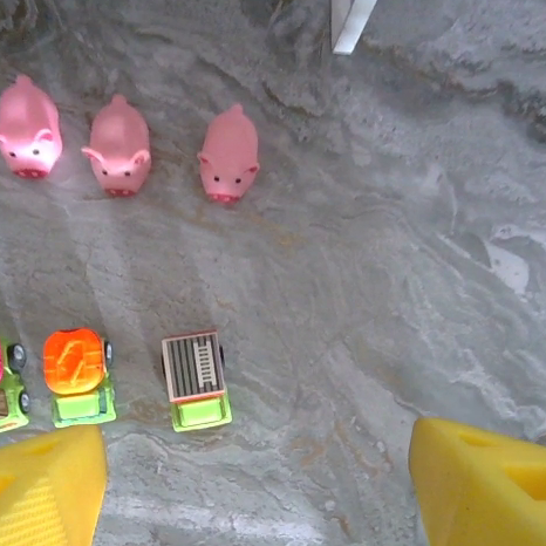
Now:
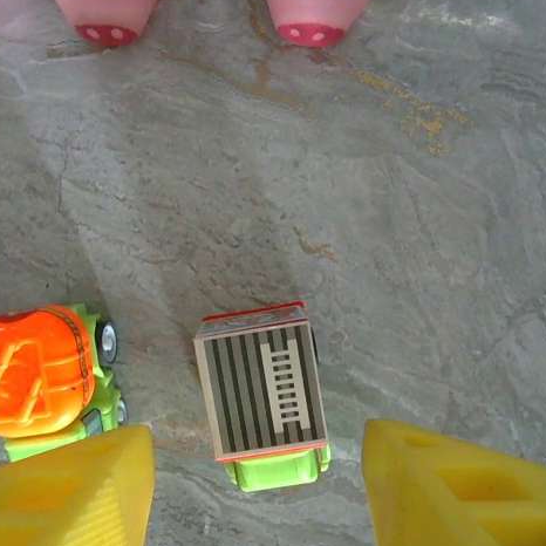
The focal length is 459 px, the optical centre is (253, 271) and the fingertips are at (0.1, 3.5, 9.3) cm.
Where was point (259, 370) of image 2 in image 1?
[192, 356]
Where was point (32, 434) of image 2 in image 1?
[74, 392]
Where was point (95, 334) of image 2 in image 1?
[104, 347]
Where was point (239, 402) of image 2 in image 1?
[182, 372]
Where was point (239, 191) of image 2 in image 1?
[185, 273]
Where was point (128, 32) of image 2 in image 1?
[131, 191]
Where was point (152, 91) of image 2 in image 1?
[140, 220]
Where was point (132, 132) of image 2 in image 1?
[128, 240]
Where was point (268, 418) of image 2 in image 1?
[196, 380]
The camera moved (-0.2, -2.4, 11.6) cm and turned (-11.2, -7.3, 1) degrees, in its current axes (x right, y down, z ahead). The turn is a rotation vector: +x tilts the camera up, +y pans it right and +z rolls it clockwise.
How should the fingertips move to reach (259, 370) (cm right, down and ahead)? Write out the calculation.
In image 1: (192, 356)
Lens distortion: small
Without the rotation = (192, 356) rotated by (11.2, 7.3, -1) degrees = (252, 265)
Shift in y = 265 - 370 = -105 px
Pixels from centre = 265 - 271 = -6 px
Depth = (focal length · move down - pixels from centre · move ahead) / shift = (459 · (-2.4) - (-6) · 11.6) / (-105) = (-1101.6 - (-69.6)) / (-105) = -1032 / (-105) = 9.8 cm
Right of the camera = (x - centre x) · depth / focal length = (259 - 253) · 9.8 / 459 = 0.1 cm
Down from the camera = (y - centre y) · depth / focal length = (370 - 271) · 9.8 / 459 = 2.1 cm
From the fingertips = (right, down, depth) - fingertips = (0.1, 2.1, 9.8) - (0.1, 3.5, 9.3) = (0.0, -1.4, 0.5) cm
Is that point where the fingertips would close? maybe
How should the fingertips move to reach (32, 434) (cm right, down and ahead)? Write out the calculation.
In image 1: (74, 392)
Lens distortion: small
Without the rotation = (74, 392) rotated by (11.2, 7.3, -1) degrees = (144, 299)
Shift in y = 299 - 434 = -135 px
Pixels from centre = 299 - 271 = 28 px
Depth = (focal length · move down - pixels from centre · move ahead) / shift = (459 · (-2.4) - 28 · 11.6) / (-135) = (-1101.6 - 324.8) / (-135) = -1426.4 / (-135) = 10.6 cm
Right of the camera = (x - centre x) · depth / focal length = (32 - 253) · 10.6 / 459 = -5.1 cm
Down from the camera = (y - centre y) · depth / focal length = (434 - 271) · 10.6 / 459 = 3.8 cm
From the fingertips = (right, down, depth) - fingertips = (-5.1, 3.8, 10.6) - (0.1, 3.5, 9.3) = (-5.2, 0.3, 1.3) cm
Is that point where the fingertips would close? no
